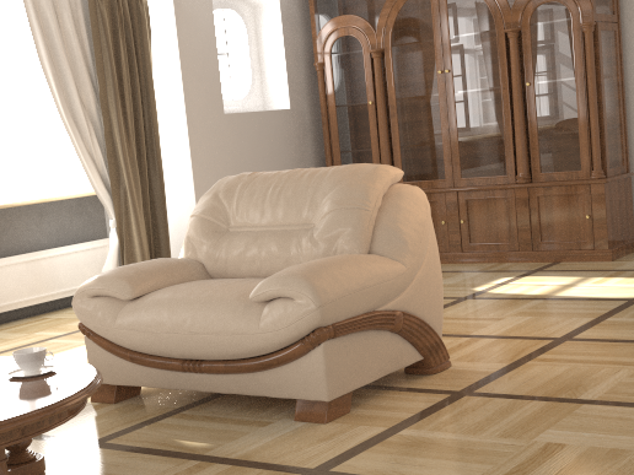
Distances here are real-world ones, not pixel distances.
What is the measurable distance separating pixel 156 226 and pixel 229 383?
326cm

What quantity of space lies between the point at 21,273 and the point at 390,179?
3.49 m

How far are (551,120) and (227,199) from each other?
334 centimetres

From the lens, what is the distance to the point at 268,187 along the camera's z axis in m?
4.80

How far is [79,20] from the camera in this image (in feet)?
22.6

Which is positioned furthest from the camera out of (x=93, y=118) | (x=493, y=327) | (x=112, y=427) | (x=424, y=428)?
(x=93, y=118)

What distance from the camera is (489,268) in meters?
7.56

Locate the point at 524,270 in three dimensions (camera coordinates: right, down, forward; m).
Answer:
(1.37, 0.22, 7.29)

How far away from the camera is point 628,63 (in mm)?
7707

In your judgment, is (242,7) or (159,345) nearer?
(159,345)

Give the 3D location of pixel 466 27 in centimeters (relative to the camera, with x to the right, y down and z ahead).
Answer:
(104, -147, 775)

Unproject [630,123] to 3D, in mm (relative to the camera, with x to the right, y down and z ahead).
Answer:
(2192, -796, 7751)

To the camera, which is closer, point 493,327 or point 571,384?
point 571,384

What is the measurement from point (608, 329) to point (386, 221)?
1351 mm

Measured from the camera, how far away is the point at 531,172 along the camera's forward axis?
7.68 metres

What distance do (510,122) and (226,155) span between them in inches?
78.7

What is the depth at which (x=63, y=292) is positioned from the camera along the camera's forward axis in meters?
7.51

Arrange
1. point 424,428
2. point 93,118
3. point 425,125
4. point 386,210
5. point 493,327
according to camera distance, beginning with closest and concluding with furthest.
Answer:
point 424,428 → point 386,210 → point 493,327 → point 93,118 → point 425,125

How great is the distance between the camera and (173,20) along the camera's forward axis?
7.38 metres

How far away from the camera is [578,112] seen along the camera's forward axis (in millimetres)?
7370

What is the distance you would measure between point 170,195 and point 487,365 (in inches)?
140

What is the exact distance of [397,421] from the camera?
153 inches

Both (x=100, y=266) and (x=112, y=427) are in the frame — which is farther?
(x=100, y=266)
